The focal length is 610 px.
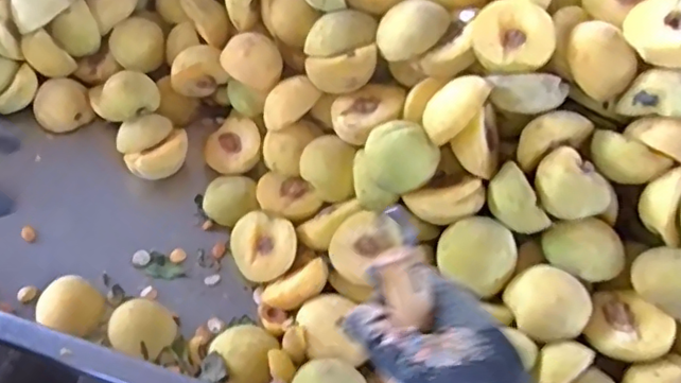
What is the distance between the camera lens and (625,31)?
51.4 cm

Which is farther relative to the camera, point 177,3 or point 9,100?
point 177,3

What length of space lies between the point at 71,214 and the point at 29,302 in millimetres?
96

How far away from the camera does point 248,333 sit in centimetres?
49.2

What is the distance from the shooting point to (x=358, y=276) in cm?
52.3

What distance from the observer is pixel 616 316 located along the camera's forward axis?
1.665ft

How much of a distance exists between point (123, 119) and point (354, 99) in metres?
0.222

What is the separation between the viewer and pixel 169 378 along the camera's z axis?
17.26 inches

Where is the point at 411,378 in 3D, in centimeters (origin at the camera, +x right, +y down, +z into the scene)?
(3.4, 9.9, 33.4)

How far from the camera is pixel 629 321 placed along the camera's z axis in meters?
0.502

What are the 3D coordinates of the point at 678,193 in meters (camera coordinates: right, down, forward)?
(0.242, 0.003, 0.508)

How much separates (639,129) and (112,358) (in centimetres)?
43.5

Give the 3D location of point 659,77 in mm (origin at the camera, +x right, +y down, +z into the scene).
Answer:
(227, -83, 505)

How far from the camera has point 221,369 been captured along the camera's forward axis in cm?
46.9

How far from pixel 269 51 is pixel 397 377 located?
34.5cm

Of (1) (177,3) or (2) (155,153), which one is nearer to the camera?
(2) (155,153)

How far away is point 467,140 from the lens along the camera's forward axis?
50.5cm

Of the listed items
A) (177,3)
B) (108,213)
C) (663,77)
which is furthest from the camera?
(177,3)

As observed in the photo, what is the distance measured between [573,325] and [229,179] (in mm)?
307

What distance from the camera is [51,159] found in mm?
581

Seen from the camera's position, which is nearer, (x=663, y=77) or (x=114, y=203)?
(x=663, y=77)

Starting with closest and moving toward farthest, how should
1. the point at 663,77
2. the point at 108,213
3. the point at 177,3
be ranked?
the point at 663,77, the point at 108,213, the point at 177,3

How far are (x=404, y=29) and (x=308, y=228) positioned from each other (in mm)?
188
